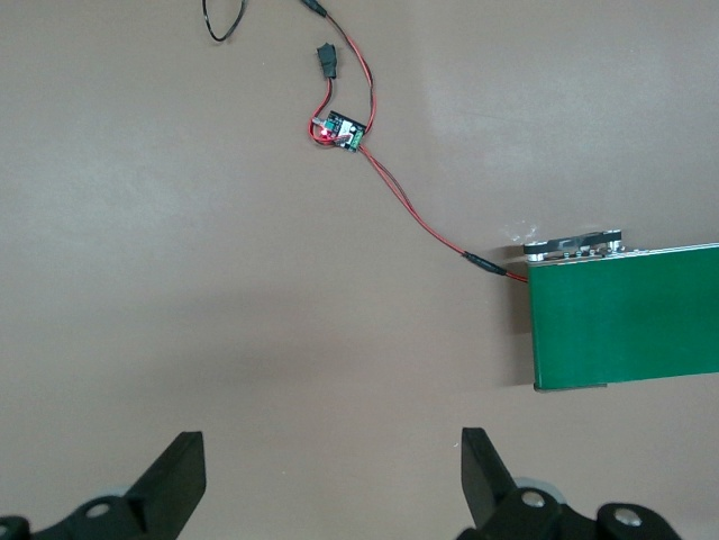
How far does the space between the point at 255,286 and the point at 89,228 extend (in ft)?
0.780

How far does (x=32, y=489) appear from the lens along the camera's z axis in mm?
650

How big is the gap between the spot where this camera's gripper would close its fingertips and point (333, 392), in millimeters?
450

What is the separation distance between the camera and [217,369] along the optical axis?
605 mm

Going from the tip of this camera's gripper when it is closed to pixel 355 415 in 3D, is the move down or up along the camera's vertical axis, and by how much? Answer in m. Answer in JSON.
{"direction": "down", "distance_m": 0.134}

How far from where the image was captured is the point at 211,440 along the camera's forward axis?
2.044 ft

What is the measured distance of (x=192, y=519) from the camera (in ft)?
2.114

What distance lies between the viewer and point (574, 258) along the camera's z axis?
49.5 centimetres

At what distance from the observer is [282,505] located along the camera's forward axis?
0.634 m

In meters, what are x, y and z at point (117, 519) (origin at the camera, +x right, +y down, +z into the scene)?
(-0.057, 0.056, 0.100)

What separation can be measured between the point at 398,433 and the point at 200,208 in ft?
1.334

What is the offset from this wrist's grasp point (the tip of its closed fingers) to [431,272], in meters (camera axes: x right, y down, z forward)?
(0.100, -0.065, 0.405)

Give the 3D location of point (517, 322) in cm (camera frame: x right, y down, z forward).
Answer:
(20.3, 6.2, 57.3)

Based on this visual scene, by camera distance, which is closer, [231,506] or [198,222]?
[198,222]

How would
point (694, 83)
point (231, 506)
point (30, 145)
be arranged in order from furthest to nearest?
point (231, 506)
point (30, 145)
point (694, 83)

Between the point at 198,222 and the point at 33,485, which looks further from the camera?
the point at 33,485

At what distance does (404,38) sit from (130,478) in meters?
0.717

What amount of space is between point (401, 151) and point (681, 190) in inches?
13.80

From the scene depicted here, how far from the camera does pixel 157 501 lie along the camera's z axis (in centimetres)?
11.6

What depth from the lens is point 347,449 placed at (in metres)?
0.614

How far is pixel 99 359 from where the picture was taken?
0.612 m

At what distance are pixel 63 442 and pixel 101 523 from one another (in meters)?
0.687

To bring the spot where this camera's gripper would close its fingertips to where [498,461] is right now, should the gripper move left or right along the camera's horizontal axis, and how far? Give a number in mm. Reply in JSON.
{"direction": "right", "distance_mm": 50}

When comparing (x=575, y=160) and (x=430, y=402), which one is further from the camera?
(x=430, y=402)

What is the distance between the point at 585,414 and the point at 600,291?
0.651 ft

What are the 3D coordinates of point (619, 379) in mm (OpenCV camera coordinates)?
(298, 121, 501)

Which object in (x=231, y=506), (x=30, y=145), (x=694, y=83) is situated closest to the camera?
(x=694, y=83)
